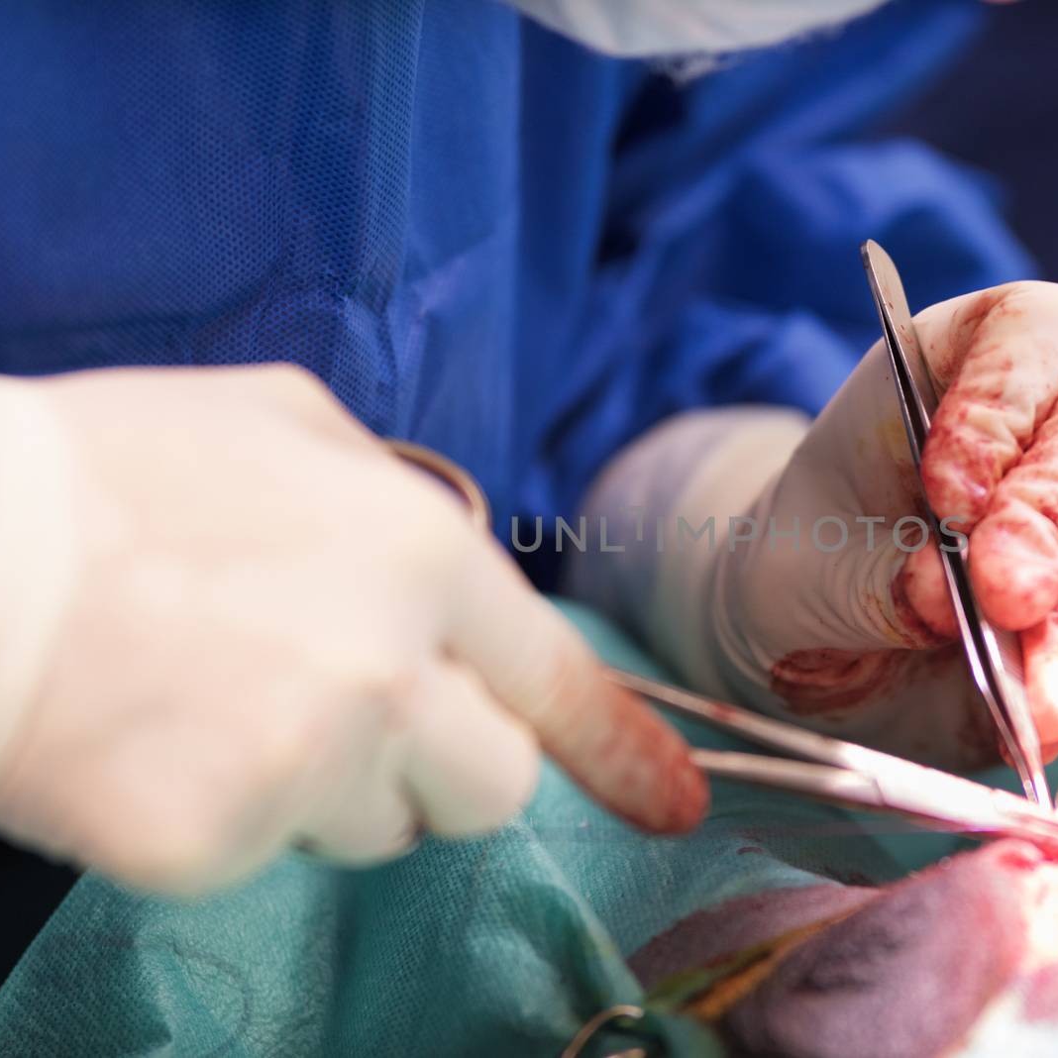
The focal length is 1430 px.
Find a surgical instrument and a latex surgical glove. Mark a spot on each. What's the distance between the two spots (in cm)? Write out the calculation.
Surgical instrument: at (971, 619), depth ≈ 27.1 cm
Latex surgical glove: at (876, 591), depth ≈ 29.0 cm
Gap across the image ≈ 1.7 cm
Depth gap = 29.0 - 27.1 = 1.9 cm
Total distance = sqrt(gap across the image^2 + depth gap^2) = sqrt(1.7^2 + 1.9^2) = 2.5 cm
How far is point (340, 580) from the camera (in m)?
0.21
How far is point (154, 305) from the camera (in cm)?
32.3
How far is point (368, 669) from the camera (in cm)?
20.5
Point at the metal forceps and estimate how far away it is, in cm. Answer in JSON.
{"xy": [823, 751], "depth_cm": 24.6}
